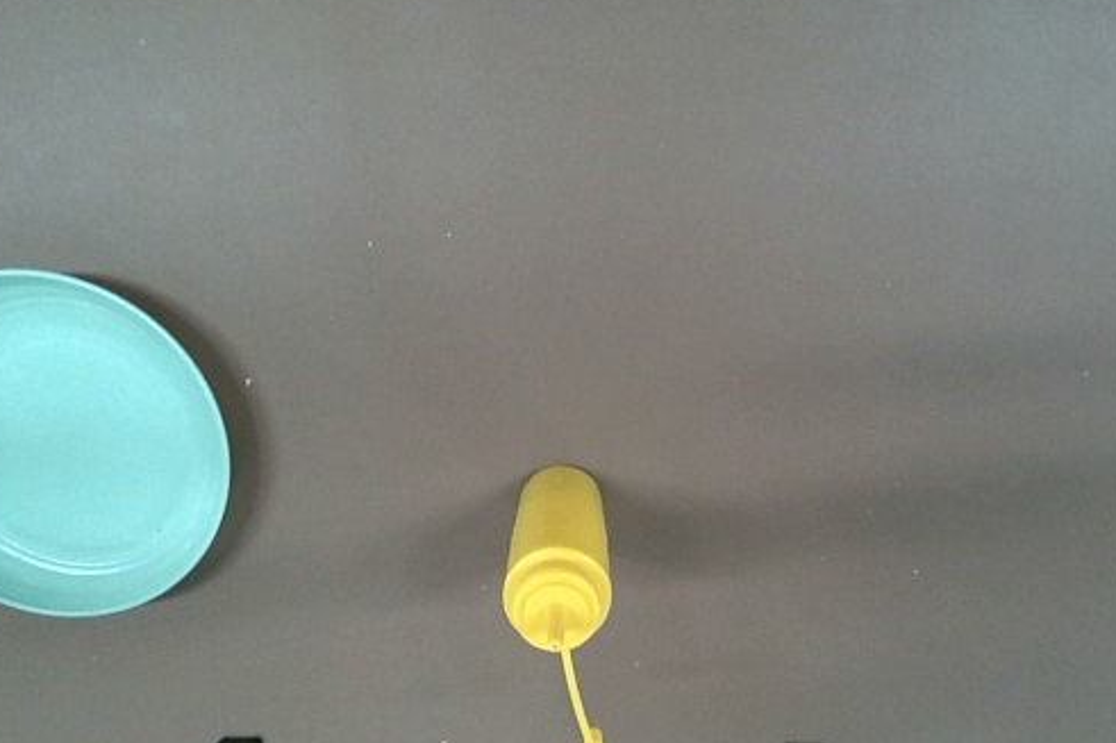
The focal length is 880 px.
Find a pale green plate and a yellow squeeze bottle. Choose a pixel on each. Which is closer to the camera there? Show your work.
Pale green plate: at (46, 448), depth ~ 49.8 cm
Yellow squeeze bottle: at (555, 585), depth ~ 37.6 cm
Compare the depths: 37.6 < 49.8
Answer: yellow squeeze bottle
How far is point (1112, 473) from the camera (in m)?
0.515
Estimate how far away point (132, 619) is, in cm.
53.4
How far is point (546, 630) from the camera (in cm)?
37.3
